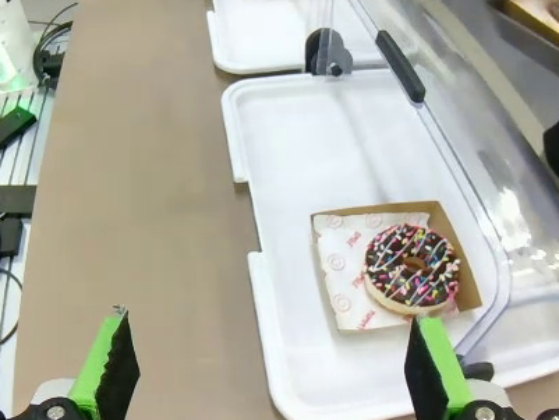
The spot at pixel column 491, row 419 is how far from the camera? about 95mm
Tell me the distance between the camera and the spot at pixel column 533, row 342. about 409mm
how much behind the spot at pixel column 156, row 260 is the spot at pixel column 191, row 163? about 88mm
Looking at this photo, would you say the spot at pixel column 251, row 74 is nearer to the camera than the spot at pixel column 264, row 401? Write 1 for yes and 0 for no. 0
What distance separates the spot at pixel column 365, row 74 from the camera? about 684mm
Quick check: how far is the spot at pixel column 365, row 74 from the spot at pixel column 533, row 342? about 425mm
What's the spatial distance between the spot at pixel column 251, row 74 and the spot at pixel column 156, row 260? about 328mm
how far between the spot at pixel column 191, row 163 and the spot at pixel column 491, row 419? about 533mm
